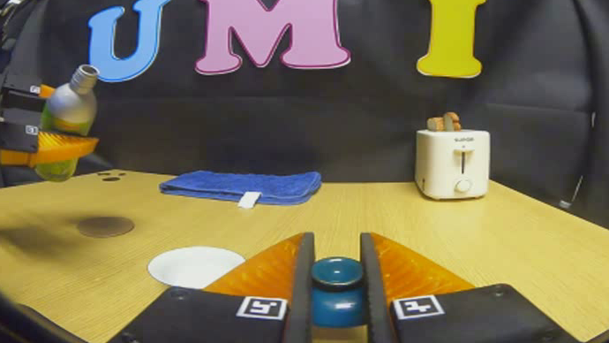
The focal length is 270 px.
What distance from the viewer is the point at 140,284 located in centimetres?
20.1

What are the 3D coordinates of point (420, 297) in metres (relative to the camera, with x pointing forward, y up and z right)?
(0.071, -0.048, 0.036)

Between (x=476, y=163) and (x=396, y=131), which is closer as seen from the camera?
(x=476, y=163)

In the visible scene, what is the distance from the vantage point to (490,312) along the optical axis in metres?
0.051

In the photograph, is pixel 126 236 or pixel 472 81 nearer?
pixel 126 236

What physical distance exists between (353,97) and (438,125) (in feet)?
0.675

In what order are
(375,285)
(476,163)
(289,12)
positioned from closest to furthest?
(375,285)
(476,163)
(289,12)

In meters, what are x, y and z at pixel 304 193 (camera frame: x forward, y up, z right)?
(0.551, -0.051, 0.000)

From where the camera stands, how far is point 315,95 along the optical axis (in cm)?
59.3

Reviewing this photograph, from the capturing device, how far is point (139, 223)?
369mm

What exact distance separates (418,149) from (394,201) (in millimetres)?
174

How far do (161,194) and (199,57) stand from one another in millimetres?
387

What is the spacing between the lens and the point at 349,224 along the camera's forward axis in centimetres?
40.4

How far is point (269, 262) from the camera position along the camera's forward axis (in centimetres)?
11.5

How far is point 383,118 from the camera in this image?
0.596m

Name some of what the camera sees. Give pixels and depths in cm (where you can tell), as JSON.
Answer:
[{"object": "white toaster", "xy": [451, 163], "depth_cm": 44.2}, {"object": "dark blue lid", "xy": [337, 293], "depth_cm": 10.2}, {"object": "bottle", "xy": [71, 110]}, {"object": "folded blue cloth", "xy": [240, 186], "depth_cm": 58.0}, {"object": "dark round coaster", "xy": [105, 226]}, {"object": "table", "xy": [563, 258]}]

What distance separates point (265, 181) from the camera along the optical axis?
631 mm

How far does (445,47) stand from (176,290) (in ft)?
2.211
